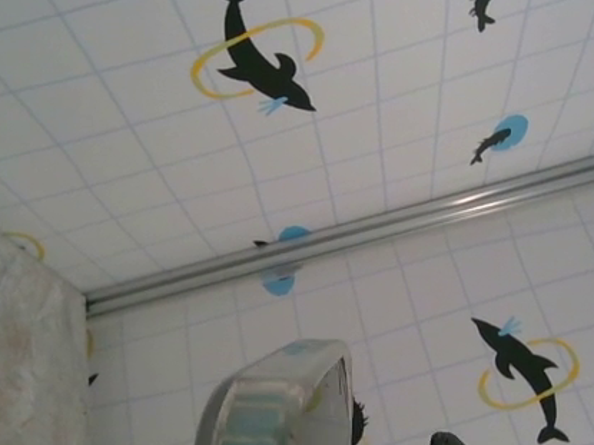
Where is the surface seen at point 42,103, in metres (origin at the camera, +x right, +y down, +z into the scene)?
(-0.230, -0.107, 0.529)

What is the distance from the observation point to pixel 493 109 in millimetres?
667

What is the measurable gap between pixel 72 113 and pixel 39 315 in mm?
256

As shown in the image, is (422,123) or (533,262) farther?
(533,262)

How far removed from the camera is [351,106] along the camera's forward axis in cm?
61.7

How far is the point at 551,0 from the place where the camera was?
0.548m

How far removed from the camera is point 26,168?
1.955 feet

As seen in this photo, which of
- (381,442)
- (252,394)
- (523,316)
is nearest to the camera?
(252,394)

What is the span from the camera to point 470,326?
2.439 ft

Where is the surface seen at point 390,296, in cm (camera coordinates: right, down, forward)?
(13.2, 10.5, 78.3)

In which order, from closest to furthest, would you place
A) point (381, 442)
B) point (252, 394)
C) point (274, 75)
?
point (252, 394)
point (274, 75)
point (381, 442)

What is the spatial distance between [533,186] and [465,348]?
257mm

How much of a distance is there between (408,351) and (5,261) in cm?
50.2

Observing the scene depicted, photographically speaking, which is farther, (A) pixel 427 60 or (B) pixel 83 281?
(B) pixel 83 281

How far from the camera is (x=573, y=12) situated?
0.566 metres

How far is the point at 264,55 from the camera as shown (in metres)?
0.536

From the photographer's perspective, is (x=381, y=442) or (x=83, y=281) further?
(x=83, y=281)

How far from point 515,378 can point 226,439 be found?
0.719 metres

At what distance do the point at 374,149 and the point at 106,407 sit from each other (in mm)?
507

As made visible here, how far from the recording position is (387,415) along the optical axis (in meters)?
0.707

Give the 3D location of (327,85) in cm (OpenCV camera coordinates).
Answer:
(3.1, -13.9, 58.3)

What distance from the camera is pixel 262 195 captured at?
72.3 cm

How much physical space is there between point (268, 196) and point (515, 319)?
371 millimetres
